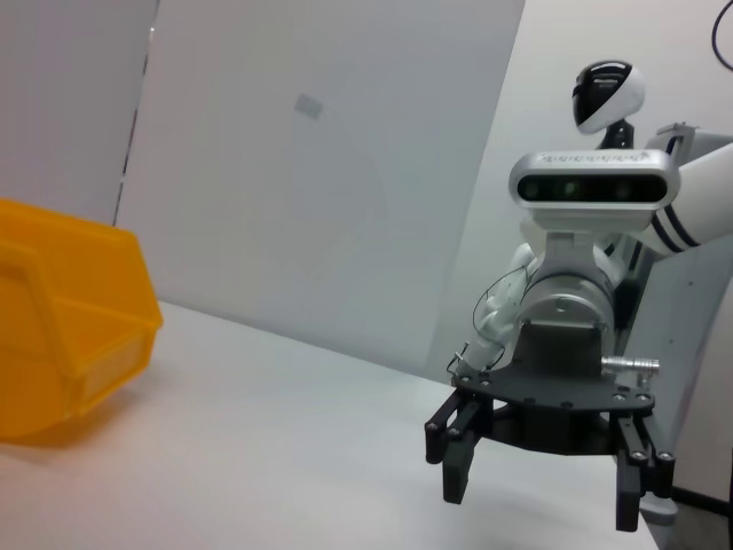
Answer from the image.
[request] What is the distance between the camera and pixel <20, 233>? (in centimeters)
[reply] 51.2 cm.
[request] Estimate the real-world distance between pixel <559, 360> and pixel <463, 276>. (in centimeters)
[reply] 218.1 cm.
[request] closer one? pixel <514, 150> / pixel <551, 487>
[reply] Pixel <551, 487>.
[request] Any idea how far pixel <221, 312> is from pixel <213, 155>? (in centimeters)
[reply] 18.5 cm.
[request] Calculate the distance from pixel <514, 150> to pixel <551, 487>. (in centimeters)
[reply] 203.3 cm.
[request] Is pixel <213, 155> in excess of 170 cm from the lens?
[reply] Nope.
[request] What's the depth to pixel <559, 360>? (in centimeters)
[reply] 38.7 cm.
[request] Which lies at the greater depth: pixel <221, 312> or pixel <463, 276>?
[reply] Pixel <463, 276>.
